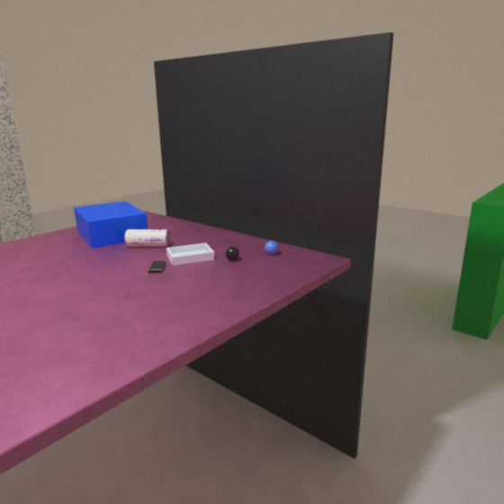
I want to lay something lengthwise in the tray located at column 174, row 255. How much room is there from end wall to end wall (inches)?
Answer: ~4.3 inches
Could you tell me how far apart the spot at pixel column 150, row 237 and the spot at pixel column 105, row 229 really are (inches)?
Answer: ~6.0 inches
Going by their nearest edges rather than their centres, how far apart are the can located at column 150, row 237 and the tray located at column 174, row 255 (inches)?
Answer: ~2.6 inches
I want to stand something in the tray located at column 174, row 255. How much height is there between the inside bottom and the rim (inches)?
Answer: ~0.7 inches
